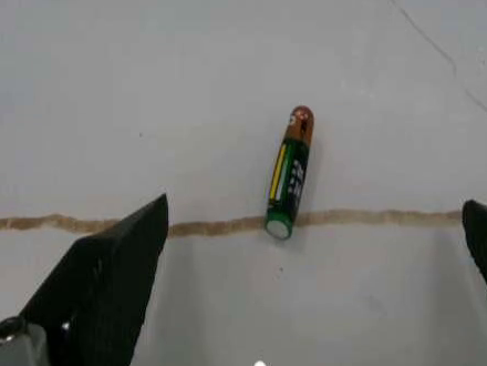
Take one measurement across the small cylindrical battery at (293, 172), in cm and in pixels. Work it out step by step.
Real span ≈ 1.2 cm
Endpoints: (274, 168), (305, 175)
Apparent span = √((305 − 274)² + (175 − 168)²) = 32 px
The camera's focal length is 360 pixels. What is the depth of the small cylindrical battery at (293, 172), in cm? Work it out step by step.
Distance = focal length × real span ÷ apparent span = 360 × 1.2 ÷ 32 = 13.5 cm
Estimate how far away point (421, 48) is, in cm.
17.4
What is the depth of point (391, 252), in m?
0.123
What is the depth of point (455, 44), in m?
0.175
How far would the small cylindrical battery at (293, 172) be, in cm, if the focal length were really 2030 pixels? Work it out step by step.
Distance = focal length × real span ÷ apparent span = 2030 × 1.2 ÷ 32 = 76.1 cm
